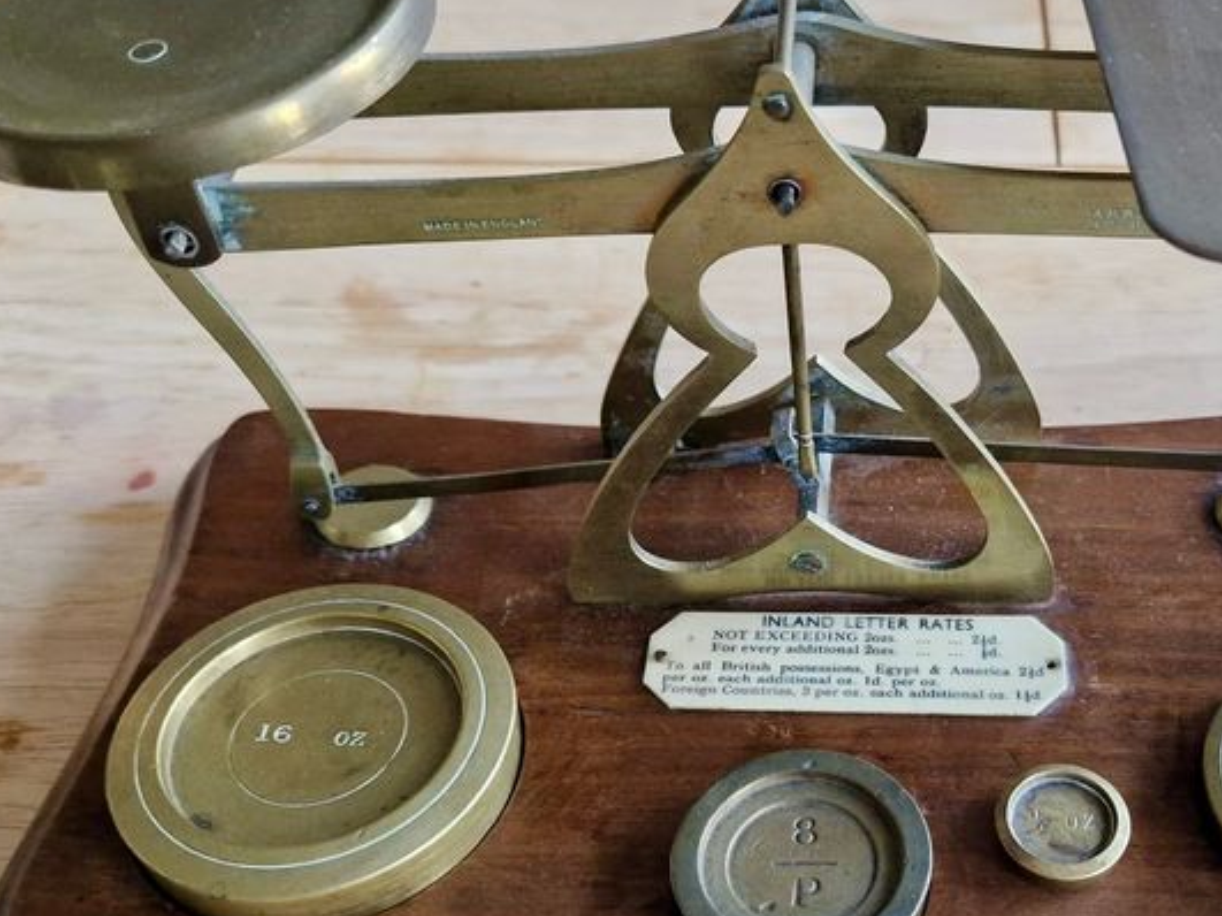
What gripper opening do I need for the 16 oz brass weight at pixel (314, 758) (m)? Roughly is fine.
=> About 0.06 meters.
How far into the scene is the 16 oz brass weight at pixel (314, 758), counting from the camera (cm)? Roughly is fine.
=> It's 41 centimeters away.
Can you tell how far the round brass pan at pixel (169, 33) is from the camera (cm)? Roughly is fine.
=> Looks like 38 centimeters.
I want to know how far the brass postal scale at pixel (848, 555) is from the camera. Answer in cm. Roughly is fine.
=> Roughly 44 centimeters.
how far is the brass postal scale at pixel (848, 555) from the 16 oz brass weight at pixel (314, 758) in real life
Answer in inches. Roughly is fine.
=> approx 4 inches
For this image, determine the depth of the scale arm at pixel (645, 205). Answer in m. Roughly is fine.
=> It's roughly 0.40 meters from the lens.
